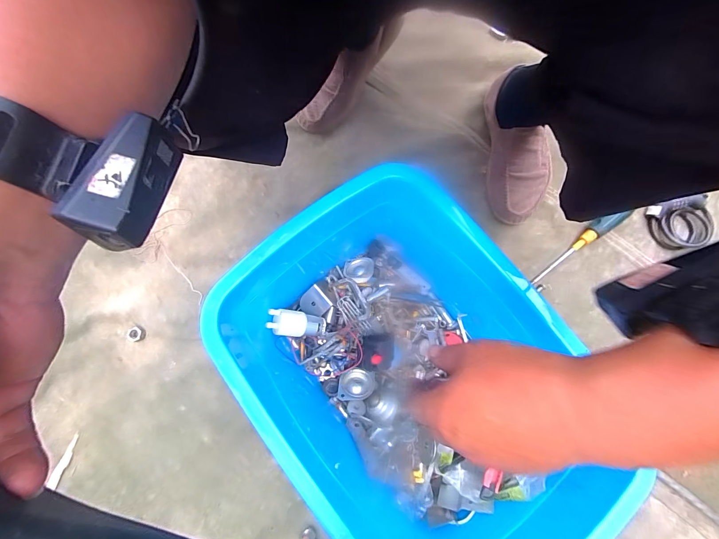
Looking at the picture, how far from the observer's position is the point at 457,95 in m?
0.591

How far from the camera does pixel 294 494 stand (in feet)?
1.572

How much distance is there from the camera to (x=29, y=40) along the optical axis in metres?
0.151

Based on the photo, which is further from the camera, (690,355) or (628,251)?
(628,251)

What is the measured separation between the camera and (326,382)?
472 millimetres

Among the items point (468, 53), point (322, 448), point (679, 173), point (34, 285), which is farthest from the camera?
point (468, 53)

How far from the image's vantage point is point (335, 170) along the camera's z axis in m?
0.566

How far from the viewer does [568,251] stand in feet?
1.751

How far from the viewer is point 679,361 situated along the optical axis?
0.140 metres

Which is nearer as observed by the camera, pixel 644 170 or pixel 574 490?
pixel 644 170

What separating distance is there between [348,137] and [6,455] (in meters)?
0.546

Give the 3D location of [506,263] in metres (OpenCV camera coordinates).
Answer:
(0.146, -0.006, 0.323)

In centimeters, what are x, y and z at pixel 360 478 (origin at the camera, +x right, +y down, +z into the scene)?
(0.1, 27.1, 41.9)

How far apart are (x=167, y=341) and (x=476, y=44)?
2.444 feet

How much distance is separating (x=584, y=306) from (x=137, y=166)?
0.623m

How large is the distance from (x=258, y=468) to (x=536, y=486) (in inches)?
14.42

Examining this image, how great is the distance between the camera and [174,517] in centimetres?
45.9

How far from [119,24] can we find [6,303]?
15.4 centimetres

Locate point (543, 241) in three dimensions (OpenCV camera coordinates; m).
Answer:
(0.304, -0.046, 0.535)

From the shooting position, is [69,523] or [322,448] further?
[322,448]

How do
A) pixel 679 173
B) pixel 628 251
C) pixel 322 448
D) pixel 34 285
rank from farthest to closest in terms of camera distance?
pixel 628 251 > pixel 322 448 > pixel 679 173 > pixel 34 285

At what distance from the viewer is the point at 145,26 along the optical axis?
0.601 feet

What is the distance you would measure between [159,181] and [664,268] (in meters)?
0.294
